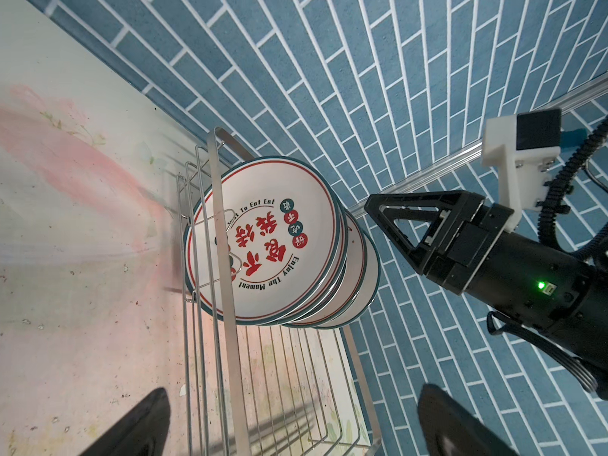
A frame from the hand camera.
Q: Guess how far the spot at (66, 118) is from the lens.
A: ~27.8 centimetres
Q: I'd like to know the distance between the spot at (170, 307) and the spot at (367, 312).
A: ~63.3 centimetres
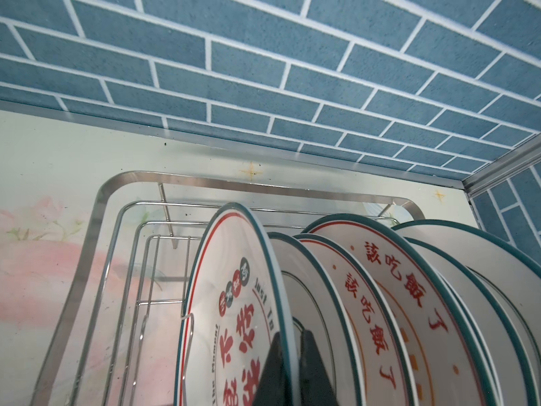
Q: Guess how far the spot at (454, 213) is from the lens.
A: ~41.9 centimetres
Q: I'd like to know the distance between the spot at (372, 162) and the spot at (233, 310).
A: ~40.4 centimetres
